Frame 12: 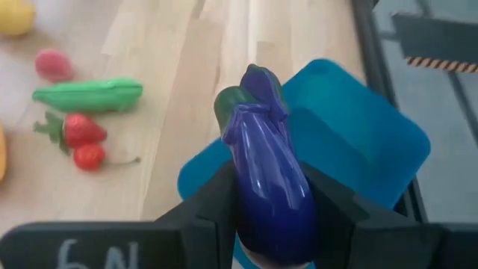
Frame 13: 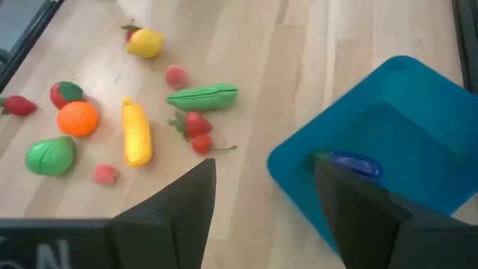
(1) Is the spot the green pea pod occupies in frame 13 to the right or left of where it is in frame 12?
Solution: Right
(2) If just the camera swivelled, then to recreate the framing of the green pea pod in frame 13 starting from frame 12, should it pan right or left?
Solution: Left
